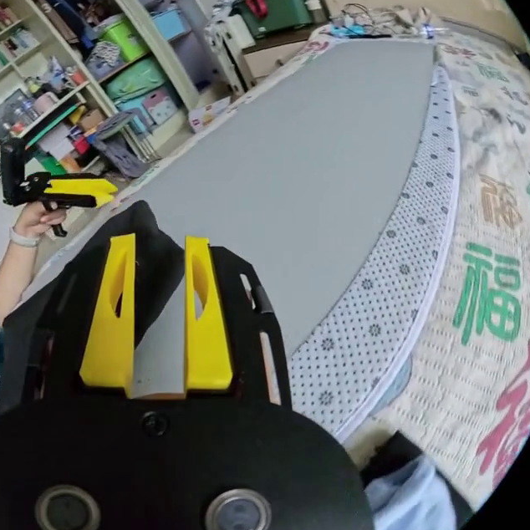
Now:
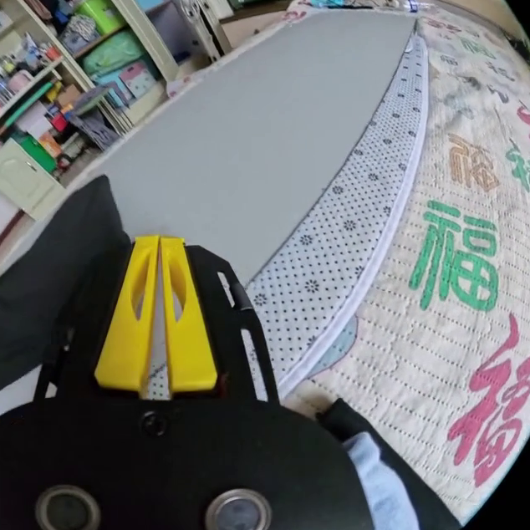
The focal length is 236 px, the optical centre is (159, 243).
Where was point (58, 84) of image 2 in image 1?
[82, 107]
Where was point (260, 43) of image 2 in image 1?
[287, 75]
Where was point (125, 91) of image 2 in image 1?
[148, 118]
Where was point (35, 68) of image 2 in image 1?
[60, 91]
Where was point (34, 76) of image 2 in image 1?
[59, 98]
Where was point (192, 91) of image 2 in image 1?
[228, 123]
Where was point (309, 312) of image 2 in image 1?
[373, 355]
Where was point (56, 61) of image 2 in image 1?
[81, 85]
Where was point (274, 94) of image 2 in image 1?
[316, 131]
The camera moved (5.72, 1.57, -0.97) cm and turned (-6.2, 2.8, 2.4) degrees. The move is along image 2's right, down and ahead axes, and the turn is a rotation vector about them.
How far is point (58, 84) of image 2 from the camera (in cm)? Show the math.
Same point in image 1: (82, 107)
Lens distortion: too large to triangulate
Depth ≈ 196.7 cm
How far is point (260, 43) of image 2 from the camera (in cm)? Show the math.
Same point in image 1: (287, 75)
Lens distortion: too large to triangulate
Depth ≈ 63.1 cm
